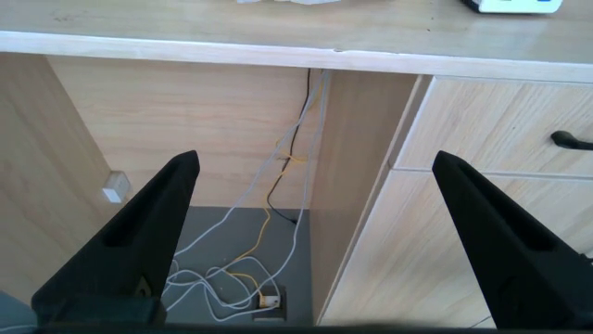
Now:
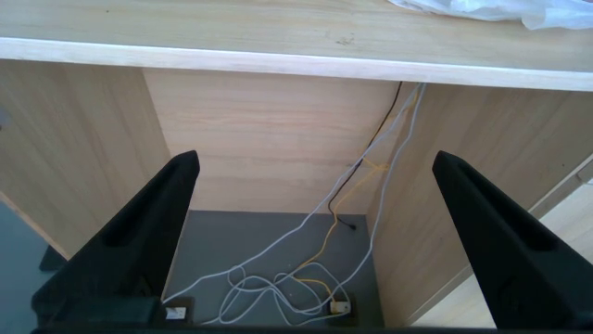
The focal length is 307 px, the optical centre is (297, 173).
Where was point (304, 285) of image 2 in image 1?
[236, 279]
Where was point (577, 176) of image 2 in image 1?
[388, 163]
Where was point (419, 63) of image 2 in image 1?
[128, 40]
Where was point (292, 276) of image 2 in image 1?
[224, 270]
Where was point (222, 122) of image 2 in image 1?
[140, 115]
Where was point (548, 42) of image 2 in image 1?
[299, 18]
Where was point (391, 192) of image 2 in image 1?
[317, 185]
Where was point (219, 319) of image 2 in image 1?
hidden
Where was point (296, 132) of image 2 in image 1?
[216, 124]
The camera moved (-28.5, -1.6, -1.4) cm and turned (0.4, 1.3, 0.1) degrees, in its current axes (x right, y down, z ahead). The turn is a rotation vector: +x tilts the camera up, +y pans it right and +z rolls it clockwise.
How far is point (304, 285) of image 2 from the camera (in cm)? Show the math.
Same point in image 1: (236, 279)
Lens distortion: small
Corrected for the turn = (236, 279) rotated by (-0.4, -1.3, -0.1) degrees = (229, 282)
Parallax in x = 229 - 304 = -75 px
Pixels from centre = 229 - 297 = -68 px
Depth = (focal length × move right - pixels from centre × move ahead) / parallax = (307 × (-28.5) - (-68) × (-1.4)) / (-75) = (-8749.5 - 95.2) / (-75) = -8844.7 / (-75) = 117.9 cm
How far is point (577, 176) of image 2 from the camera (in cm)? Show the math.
Same point in image 1: (388, 163)
Lens distortion: small
Corrected for the turn = (388, 163) rotated by (-0.4, -1.3, -0.1) degrees = (380, 165)
Parallax in x = 380 - 577 = -197 px
Pixels from centre = 380 - 297 = 83 px
Depth = (focal length × move right - pixels from centre × move ahead) / parallax = (307 × (-28.5) - 83 × (-1.4)) / (-197) = (-8749.5 - (-116.2)) / (-197) = -8633.3 / (-197) = 43.8 cm
